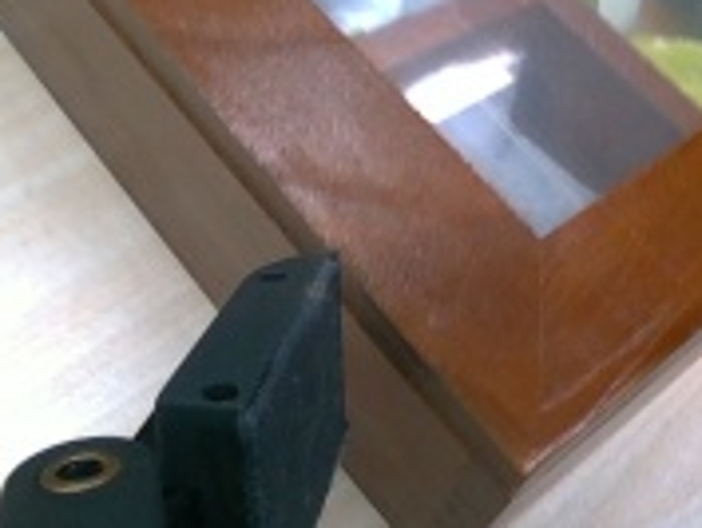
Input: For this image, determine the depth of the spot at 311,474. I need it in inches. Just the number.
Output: 3.5
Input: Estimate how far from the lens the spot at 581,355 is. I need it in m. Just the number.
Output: 0.101
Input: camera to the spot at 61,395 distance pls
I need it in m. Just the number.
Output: 0.157
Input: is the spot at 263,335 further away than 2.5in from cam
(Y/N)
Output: Y.
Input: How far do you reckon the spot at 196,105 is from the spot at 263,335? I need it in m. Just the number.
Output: 0.050
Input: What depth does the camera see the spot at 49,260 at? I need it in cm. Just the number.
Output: 17.0
